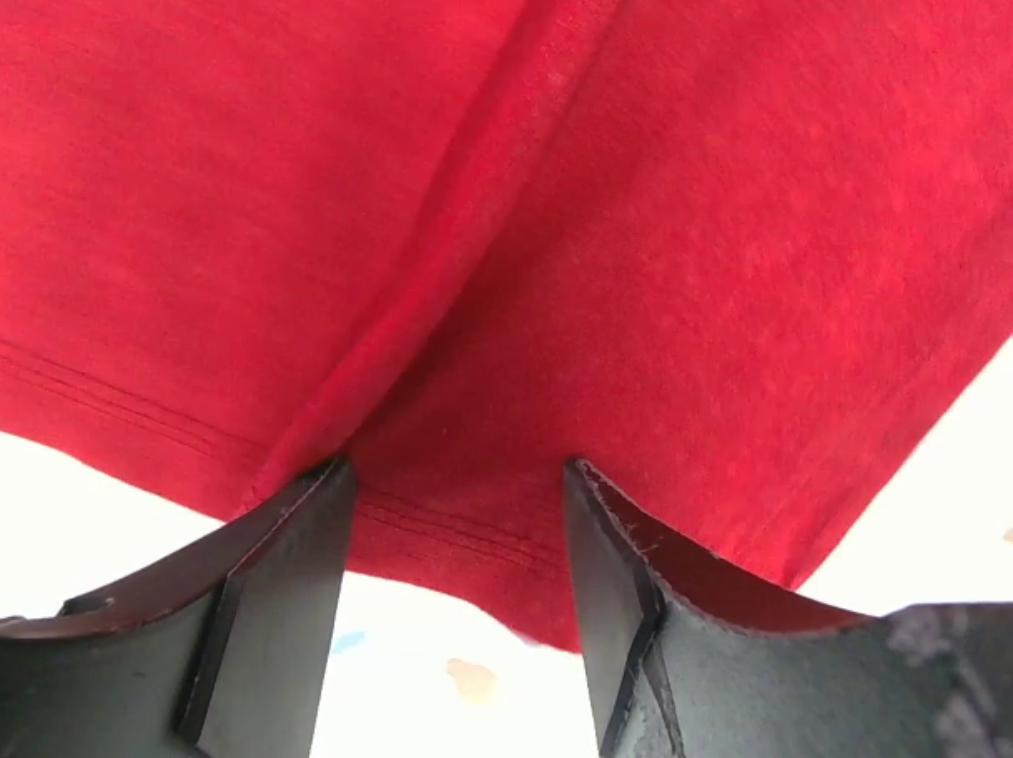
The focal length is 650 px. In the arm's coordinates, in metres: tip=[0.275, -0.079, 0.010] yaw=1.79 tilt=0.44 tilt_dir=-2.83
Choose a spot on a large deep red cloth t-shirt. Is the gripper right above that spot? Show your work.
Large deep red cloth t-shirt: pixel (464, 225)
Where the gripper would land: (456, 468)
Offset right in the picture ≈ 0.002 m
Offset up in the picture ≈ 0.056 m
Picture right, in the arm's axes = (cos(yaw), sin(yaw)) = (cos(1.79), sin(1.79)) = (-0.217, 0.976)
Picture up, in the arm's axes = (-sin(yaw), cos(yaw)) = (-0.976, -0.217)
Move = offset right · picture right + offset up · picture up = 0.002 · (-0.217, 0.976) + 0.056 · (-0.976, -0.217) = (-0.055, -0.010) m
Target = tip + move = (0.275, -0.079) + (-0.055, -0.010) = (0.220, -0.089) m
Length of the move = √((-0.055)² + (-0.010)²) = 0.056 m
Lined up (within 0.02 m)? 0.056 ≥ 0.02, so no
